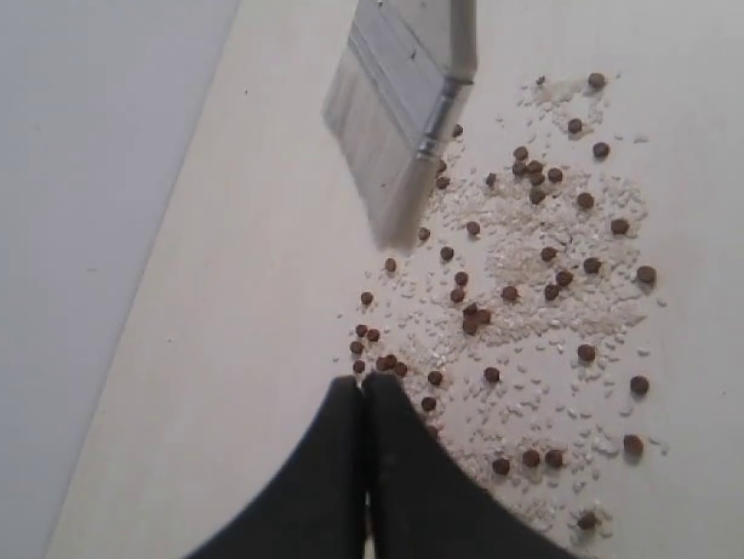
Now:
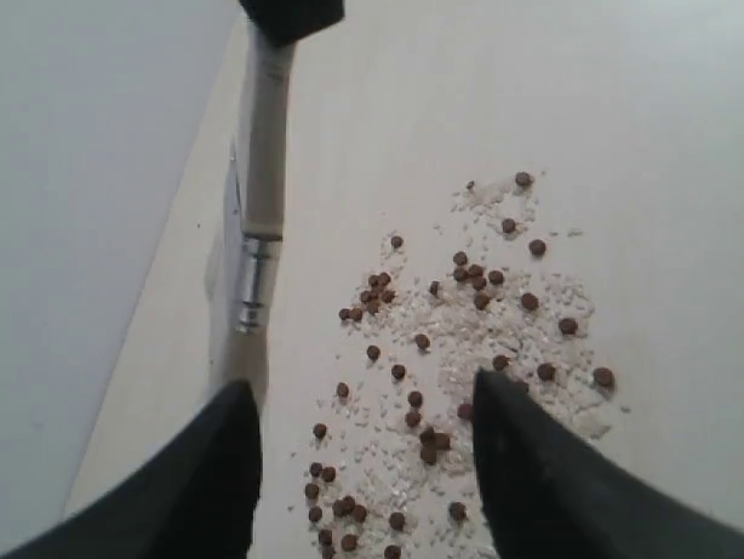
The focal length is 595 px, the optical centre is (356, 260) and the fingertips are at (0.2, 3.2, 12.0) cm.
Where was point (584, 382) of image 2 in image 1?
[627, 277]
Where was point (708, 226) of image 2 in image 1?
out of view
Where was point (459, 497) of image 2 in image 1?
[495, 364]
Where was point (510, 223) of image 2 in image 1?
[577, 124]
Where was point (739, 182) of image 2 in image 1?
out of view
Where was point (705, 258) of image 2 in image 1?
out of view
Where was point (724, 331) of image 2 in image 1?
out of view
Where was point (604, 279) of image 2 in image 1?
[661, 186]
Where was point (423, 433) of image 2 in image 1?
[466, 308]
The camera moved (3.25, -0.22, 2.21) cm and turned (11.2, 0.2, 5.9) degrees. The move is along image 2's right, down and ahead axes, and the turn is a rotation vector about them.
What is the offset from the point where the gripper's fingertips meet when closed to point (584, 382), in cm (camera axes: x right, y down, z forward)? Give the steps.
In image 1: (627, 277)
Lens distortion: small
Corrected for the turn = (627, 277) rotated by (-11.2, -0.2, -5.9) degrees = (636, 366)
Shift in x = 636 - 584 = 52 px
Pixels from centre = 636 - 356 = 280 px
Depth = (focal length * move right - pixels from centre * move ahead) / shift = (595 * 3.25 - 280 * 2.21) / 52 = (1933.75 - 618.8) / 52 = 1314.95 / 52 = 25.3 cm
Right of the camera = (x - centre x) * depth / focal length = (584 - 356) * 25.3 / 595 = 9.7 cm
Down from the camera = (y - centre y) * depth / focal length = (382 - 260) * 25.3 / 595 = 5.2 cm
From the fingertips = (right, down, depth) - fingertips = (9.7, 5.2, 25.3) - (0.2, 3.2, 12.0) = (9.5, 2.0, 13.3) cm
Would the fingertips close on that exact spot? no
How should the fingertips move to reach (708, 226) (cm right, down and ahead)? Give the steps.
In image 1: out of view, so can't triangulate
Depth by eye ≈ 24.9 cm
Right of the camera ≈ 14.5 cm
Down from the camera ≈ -1.4 cm
From the fingertips = (right, down, depth) - fingertips = (14.5, -1.4, 24.9) - (0.2, 3.2, 12.0) = (14.3, -4.6, 12.9) cm
Would the fingertips close on that exact spot? no
